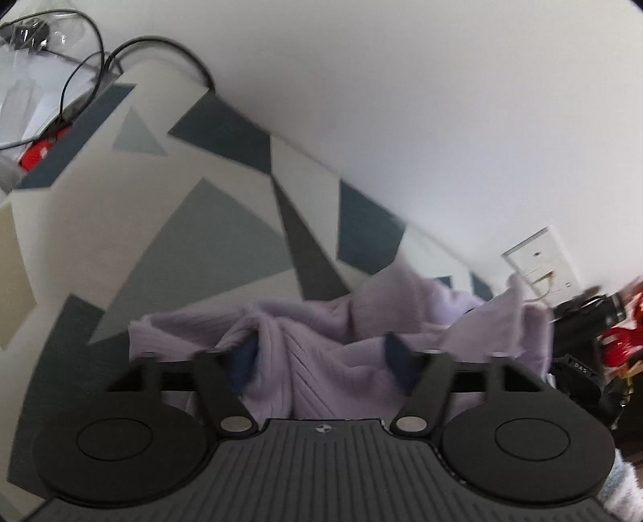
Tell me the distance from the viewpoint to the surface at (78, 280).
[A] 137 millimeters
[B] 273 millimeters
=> [A] 137 millimeters
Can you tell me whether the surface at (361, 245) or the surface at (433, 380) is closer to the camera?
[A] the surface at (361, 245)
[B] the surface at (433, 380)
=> [B] the surface at (433, 380)
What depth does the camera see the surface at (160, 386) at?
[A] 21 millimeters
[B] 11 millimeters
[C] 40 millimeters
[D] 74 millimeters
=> [D] 74 millimeters
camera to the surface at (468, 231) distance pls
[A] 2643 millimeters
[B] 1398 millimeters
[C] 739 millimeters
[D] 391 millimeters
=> [D] 391 millimeters
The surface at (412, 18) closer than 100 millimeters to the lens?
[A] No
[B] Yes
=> [A] No
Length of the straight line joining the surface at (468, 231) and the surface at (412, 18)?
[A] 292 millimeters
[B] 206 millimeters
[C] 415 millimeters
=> [A] 292 millimeters
